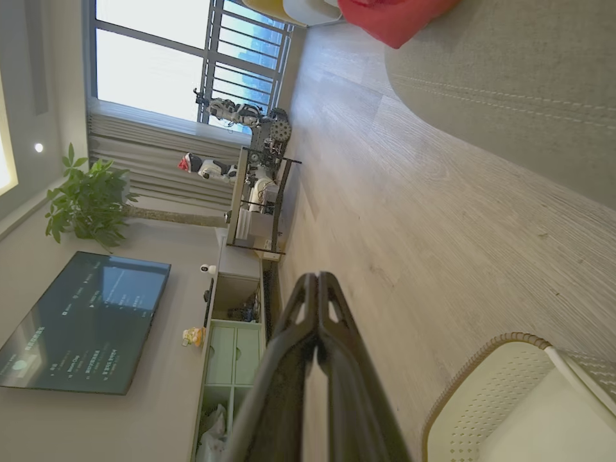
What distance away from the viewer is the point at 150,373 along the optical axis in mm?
2033

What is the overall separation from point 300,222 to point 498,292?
5.402ft

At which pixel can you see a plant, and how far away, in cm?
(87, 201), 314.5 cm

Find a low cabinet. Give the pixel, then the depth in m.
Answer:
(235, 346), 1.848 m

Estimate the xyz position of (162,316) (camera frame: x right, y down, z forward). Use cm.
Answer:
(-108.3, 63.6, 240.4)

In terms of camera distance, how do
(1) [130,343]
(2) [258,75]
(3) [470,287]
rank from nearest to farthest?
(3) [470,287]
(1) [130,343]
(2) [258,75]

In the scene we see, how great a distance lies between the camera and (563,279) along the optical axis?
1.570 ft

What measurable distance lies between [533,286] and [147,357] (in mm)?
2268

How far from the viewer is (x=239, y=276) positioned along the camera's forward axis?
7.771 feet

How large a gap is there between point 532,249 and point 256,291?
2055mm

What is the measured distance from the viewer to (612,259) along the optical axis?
417 mm

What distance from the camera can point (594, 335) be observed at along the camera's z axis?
1.390 ft

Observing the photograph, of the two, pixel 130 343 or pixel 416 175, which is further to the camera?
pixel 130 343

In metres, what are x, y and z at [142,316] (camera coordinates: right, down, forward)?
(-1.195, 0.620, 2.342)

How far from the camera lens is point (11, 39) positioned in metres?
2.731

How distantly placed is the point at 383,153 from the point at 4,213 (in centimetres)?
361.4

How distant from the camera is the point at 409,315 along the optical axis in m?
0.843

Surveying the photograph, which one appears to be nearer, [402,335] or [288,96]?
[402,335]

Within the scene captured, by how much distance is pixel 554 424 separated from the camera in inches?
15.75

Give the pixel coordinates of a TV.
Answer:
(77,321)
